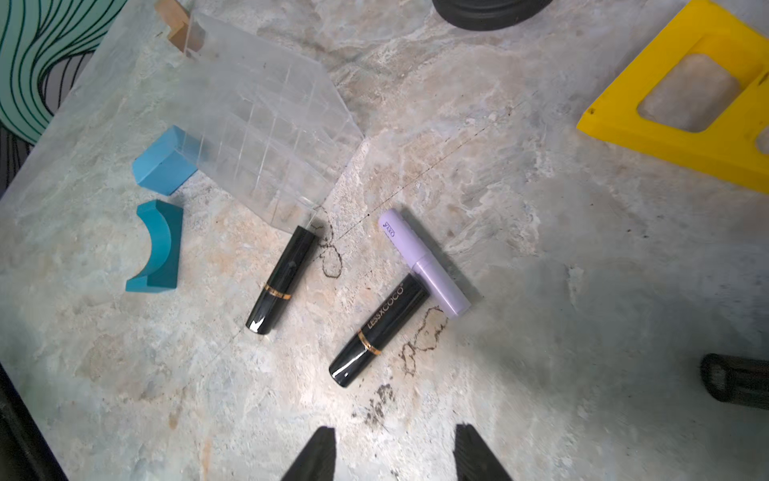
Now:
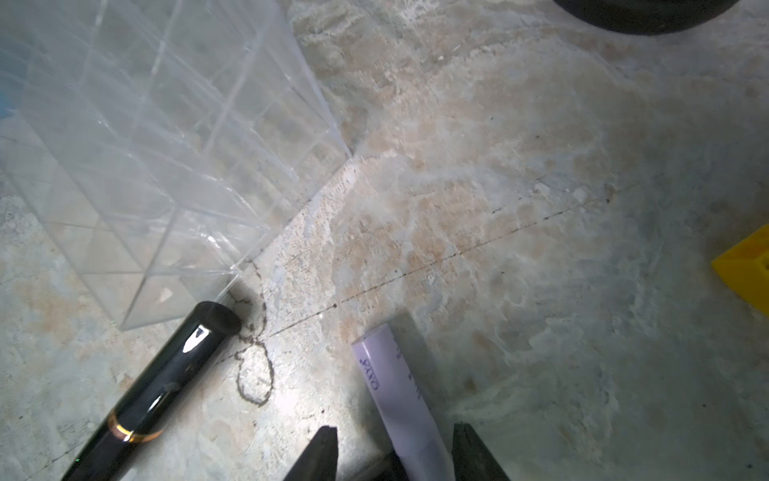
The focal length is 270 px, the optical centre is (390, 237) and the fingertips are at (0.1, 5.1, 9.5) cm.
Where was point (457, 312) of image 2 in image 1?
[435, 198]
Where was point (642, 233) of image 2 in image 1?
[532, 125]
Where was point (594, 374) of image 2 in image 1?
[521, 206]
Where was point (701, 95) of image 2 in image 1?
[551, 44]
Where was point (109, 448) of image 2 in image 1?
[267, 300]
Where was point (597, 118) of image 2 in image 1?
[494, 75]
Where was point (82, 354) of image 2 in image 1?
[241, 278]
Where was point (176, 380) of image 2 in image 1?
[295, 260]
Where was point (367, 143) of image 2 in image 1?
[371, 129]
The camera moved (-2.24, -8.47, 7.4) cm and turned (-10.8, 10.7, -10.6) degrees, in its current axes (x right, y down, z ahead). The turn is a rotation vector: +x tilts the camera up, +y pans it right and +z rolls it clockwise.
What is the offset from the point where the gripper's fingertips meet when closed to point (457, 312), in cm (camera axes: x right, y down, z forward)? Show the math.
Match in image 1: (435, 198)
Lens distortion: small
Corrected for the turn = (435, 198) rotated by (10.8, -10.7, 10.6) degrees = (397, 150)
Parallax in y = 150 − 312 = -162 px
Pixels from centre = 150 − 237 = -87 px
Depth = (focal length × move down − pixels from centre × move ahead) ÷ parallax = (270 × (-8.47) − (-87) × 7.4) ÷ (-162) = (-2286.9 − (-643.8)) ÷ (-162) = -1643.1 ÷ (-162) = 10.1 cm
Right of the camera ≈ 2.5 cm
Down from the camera ≈ 2.6 cm
From the fingertips = (right, down, depth) − fingertips = (2.5, 2.6, 10.1) − (0.1, 5.1, 9.5) = (2.4, -2.5, 0.6) cm
Between the fingers? no
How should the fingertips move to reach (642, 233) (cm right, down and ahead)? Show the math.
Match in image 1: (532, 125)
Lens distortion: small
Corrected for the turn = (532, 125) rotated by (10.8, -10.7, 10.6) degrees = (504, 98)
Parallax in x = 504 − 642 = -138 px
Pixels from centre = 504 − 390 = 114 px
Depth = (focal length × move right − pixels from centre × move ahead) ÷ parallax = (270 × (-2.24) − 114 × 7.4) ÷ (-138) = (-604.8 − 843.6) ÷ (-138) = -1448.4 ÷ (-138) = 10.5 cm
Right of the camera = (x − centre x) × depth ÷ focal length = (642 − 390) × 10.5 ÷ 270 = 9.8 cm
Down from the camera = (y − centre y) × depth ÷ focal length = (233 − 237) × 10.5 ÷ 270 = -0.2 cm
From the fingertips = (right, down, depth) − fingertips = (9.8, -0.2, 10.5) − (0.1, 5.1, 9.5) = (9.7, -5.3, 1.0) cm
Between the fingers? no
